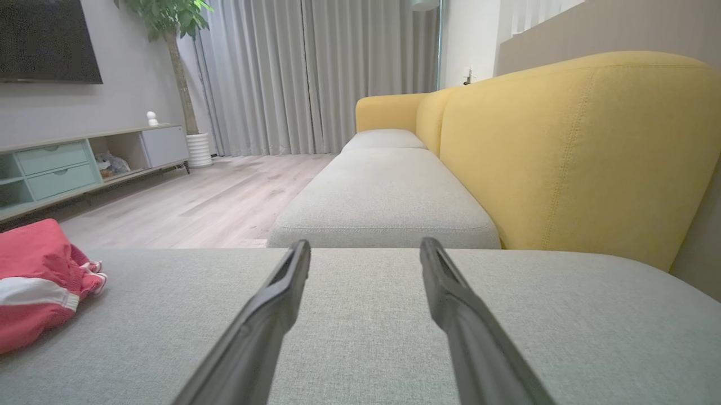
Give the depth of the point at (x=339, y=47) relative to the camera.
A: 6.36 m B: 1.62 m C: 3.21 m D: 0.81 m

C

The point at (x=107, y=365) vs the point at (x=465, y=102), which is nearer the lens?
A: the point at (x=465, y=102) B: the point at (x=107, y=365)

B

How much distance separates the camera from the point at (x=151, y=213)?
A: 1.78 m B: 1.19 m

A

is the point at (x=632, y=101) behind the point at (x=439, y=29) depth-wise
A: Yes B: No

B

